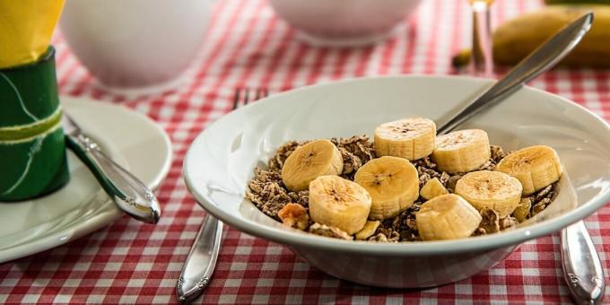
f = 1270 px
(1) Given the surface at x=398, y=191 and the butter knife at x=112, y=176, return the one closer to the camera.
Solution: surface at x=398, y=191
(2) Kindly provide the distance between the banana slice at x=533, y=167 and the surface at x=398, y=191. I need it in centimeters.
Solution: 7.2
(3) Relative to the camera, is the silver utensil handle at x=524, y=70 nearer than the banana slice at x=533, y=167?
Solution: No
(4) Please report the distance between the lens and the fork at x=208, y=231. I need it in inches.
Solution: 26.3
